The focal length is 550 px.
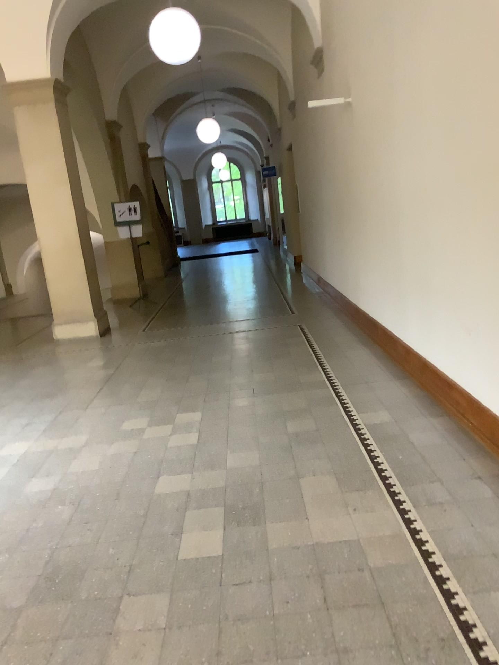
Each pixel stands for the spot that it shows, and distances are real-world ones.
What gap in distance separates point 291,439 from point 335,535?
42.9 inches

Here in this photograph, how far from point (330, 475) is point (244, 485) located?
47 cm

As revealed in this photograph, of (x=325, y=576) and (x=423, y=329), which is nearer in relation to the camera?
(x=325, y=576)

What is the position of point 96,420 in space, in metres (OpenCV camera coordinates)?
(-1.15, 0.72, 4.17)

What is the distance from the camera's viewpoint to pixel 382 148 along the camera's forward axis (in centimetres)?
448

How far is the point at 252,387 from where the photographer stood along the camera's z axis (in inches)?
181

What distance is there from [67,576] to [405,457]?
6.03 feet

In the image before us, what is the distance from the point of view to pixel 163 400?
4477 mm

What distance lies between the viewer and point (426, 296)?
3.84 m

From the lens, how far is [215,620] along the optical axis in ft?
6.64

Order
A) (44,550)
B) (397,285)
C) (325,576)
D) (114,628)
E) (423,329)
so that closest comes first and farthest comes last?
(114,628) → (325,576) → (44,550) → (423,329) → (397,285)

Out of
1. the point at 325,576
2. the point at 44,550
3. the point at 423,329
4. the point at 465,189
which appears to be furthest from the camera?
the point at 423,329

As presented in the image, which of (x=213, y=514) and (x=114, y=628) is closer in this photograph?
(x=114, y=628)

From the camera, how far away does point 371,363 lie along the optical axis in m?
4.84

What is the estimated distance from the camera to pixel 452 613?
1.93 metres

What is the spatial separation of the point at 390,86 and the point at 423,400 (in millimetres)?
2337

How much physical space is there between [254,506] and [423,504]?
0.82 metres

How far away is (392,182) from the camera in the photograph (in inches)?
169

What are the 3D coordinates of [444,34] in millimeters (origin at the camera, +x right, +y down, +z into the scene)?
(1094, -1627, 3076)

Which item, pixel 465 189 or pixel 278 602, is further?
pixel 465 189

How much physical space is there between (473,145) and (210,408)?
2529 millimetres

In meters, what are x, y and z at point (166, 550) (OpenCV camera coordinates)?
(-0.37, 1.02, 2.48)

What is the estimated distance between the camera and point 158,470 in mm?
3279
